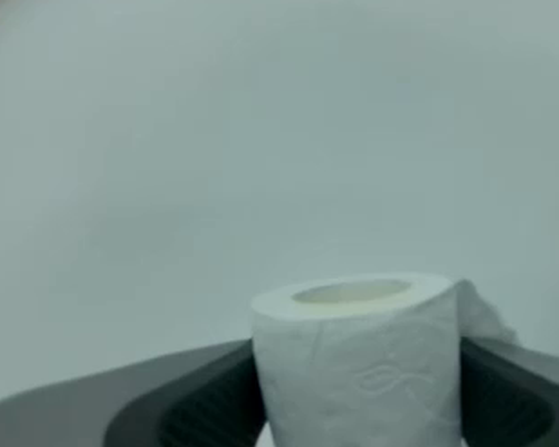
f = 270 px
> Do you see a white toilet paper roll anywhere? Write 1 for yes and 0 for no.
1
